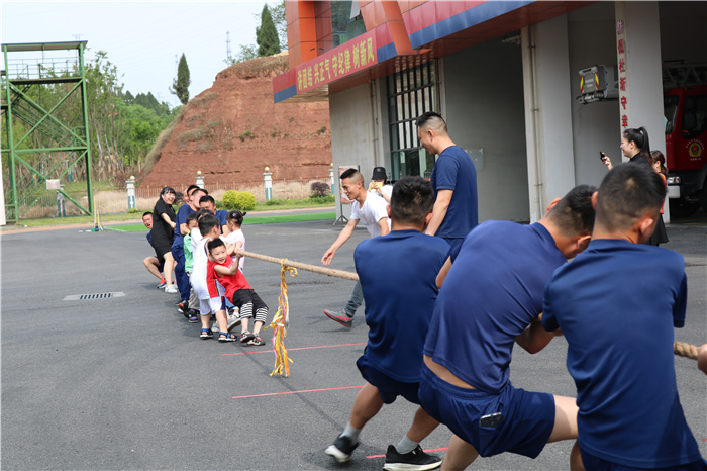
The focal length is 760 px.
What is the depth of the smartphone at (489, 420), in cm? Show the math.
Edges: (479, 421), (503, 418)
Real size across the view: about 10.3 cm
Size in the image = sqrt((503 - 479)^2 + (421 - 418)^2) = 24 px
Distance = focal length * real size / size in the image = 760 * 10.3 / 24 = 326.2 cm
